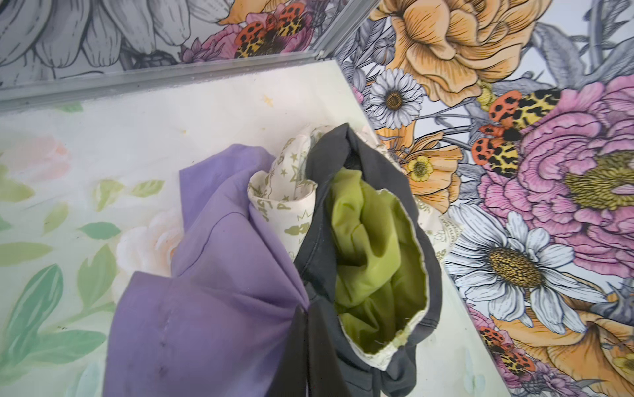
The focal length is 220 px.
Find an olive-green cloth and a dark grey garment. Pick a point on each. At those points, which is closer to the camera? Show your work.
Olive-green cloth: at (381, 277), depth ≈ 22.6 cm
Dark grey garment: at (340, 149), depth ≈ 31.1 cm
Compare the depths: 22.6 < 31.1
Closer: olive-green cloth
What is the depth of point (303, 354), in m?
0.067
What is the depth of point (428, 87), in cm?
47.2
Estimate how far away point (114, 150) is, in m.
0.233
